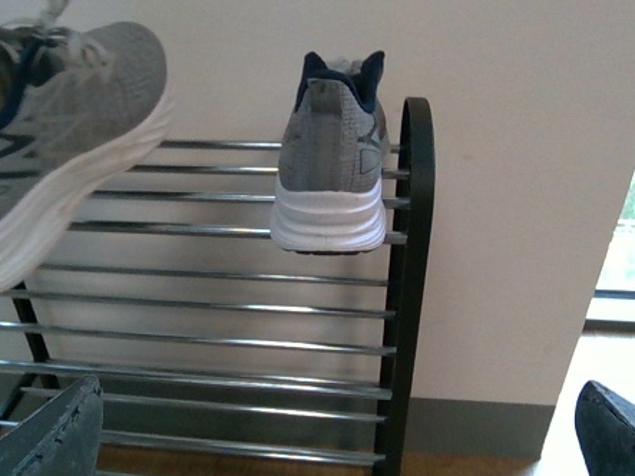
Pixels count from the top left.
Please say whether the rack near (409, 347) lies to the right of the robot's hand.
yep

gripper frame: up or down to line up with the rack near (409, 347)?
You'd move down.

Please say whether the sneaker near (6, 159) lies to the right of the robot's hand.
nope

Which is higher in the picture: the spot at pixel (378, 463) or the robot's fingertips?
In the picture, the robot's fingertips appear higher than the spot at pixel (378, 463).

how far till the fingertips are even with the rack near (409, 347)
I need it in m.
About 0.312 m along the axis.

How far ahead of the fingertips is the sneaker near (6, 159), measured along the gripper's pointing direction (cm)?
Approximately 21.5 cm.

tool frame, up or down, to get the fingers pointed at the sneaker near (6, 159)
Move the gripper down.

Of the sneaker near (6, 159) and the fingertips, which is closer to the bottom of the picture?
The fingertips are closer to the bottom edge than the sneaker near (6, 159).

